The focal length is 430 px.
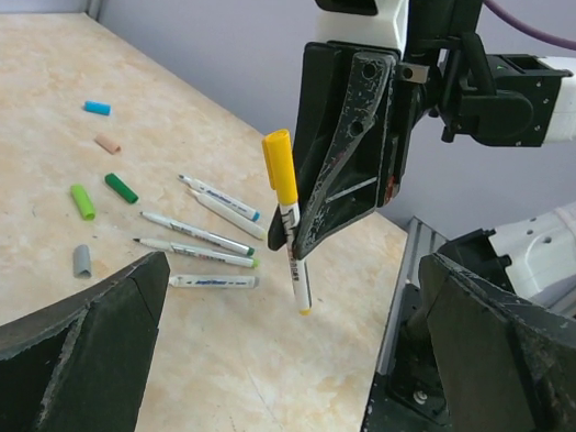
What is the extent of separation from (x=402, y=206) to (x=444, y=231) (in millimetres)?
89

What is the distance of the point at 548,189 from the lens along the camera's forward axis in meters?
0.681

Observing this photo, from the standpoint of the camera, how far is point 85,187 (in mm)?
451

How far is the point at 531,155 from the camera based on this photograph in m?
0.669

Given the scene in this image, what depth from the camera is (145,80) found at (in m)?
0.692

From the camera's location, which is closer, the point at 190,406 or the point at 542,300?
the point at 190,406

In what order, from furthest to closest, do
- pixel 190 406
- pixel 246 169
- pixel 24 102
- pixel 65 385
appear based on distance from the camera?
pixel 246 169, pixel 24 102, pixel 190 406, pixel 65 385

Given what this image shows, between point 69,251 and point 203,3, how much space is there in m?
0.543

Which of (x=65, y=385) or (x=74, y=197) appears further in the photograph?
(x=74, y=197)

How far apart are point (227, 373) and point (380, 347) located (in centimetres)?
19.5

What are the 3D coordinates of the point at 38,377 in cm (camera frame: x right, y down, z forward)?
(-4.4, 2.8, 7.6)

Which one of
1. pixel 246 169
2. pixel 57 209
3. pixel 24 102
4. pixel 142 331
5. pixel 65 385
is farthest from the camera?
pixel 246 169

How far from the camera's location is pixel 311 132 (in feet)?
0.847

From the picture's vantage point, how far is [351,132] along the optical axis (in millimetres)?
245

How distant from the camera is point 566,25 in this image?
57.7 cm

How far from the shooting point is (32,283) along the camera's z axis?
0.345m

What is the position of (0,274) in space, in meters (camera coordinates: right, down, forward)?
(-0.227, 0.046, 0.338)

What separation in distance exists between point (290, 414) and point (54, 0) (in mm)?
775

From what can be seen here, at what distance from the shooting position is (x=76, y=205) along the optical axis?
0.427 metres

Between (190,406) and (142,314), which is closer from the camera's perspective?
(142,314)

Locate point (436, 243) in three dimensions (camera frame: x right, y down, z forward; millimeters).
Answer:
(260, 48, 750)

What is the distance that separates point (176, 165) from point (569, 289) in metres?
0.671

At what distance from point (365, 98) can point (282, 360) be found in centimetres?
26.6
